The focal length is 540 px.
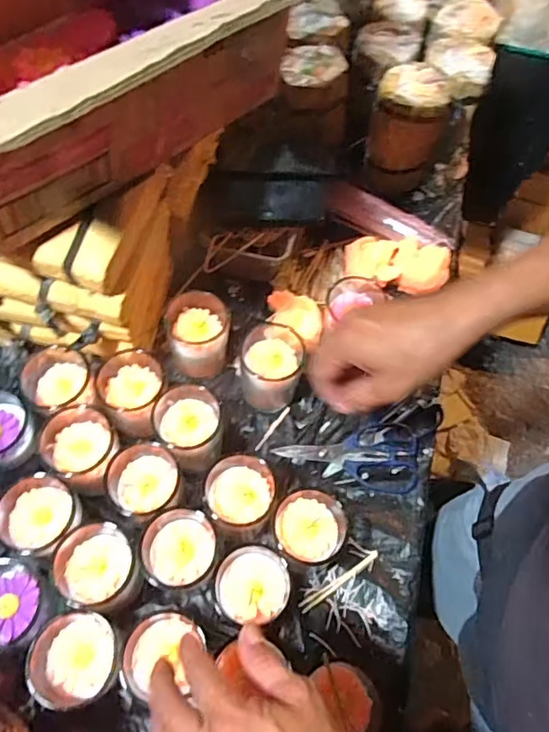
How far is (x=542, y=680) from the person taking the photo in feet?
1.00

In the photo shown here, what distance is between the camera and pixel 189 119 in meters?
0.49

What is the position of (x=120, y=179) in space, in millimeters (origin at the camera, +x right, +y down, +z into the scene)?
(-139, -168, 484)

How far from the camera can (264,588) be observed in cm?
49.3

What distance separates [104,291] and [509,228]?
1.43 m

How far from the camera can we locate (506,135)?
1.15 metres

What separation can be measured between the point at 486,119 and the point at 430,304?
2.955 feet

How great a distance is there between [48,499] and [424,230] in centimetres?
57.1

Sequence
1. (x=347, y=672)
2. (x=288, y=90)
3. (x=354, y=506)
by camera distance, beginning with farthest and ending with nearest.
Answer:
1. (x=288, y=90)
2. (x=354, y=506)
3. (x=347, y=672)

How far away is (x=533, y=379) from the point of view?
4.875 feet

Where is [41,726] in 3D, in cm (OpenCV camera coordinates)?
(-20.4, 31.5, 46.5)

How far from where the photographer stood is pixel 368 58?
2.384 feet

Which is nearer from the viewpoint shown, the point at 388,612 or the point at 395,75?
the point at 388,612

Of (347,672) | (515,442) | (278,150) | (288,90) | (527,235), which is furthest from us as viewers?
(527,235)

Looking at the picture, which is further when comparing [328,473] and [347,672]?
[328,473]

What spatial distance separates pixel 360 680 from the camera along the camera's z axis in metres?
0.45

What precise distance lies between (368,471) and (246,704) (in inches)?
13.64

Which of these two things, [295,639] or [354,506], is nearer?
[295,639]

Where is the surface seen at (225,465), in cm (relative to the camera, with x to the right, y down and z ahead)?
(-5.0, 10.1, 54.0)

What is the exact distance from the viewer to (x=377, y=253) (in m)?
0.70

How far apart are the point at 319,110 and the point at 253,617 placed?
24.66 inches

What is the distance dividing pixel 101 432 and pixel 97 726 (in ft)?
0.89

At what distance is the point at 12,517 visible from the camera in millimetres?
499
